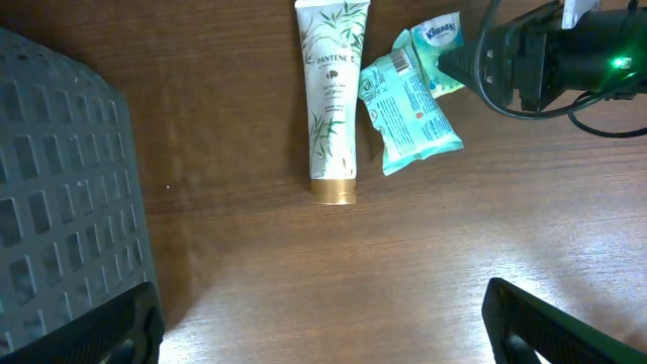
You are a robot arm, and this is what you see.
1. If someone viewed this photo upside down, would the teal wipes pack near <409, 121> look lower than the Pantene tube to them?
no
2. If you ran np.fliplr on the photo, which side would the grey slatted basket near <75, 246> appear on, left or right?
right
3. Which is safer from a crop that removes the bottom part of the photo, the Pantene tube or the teal wipes pack?
the Pantene tube
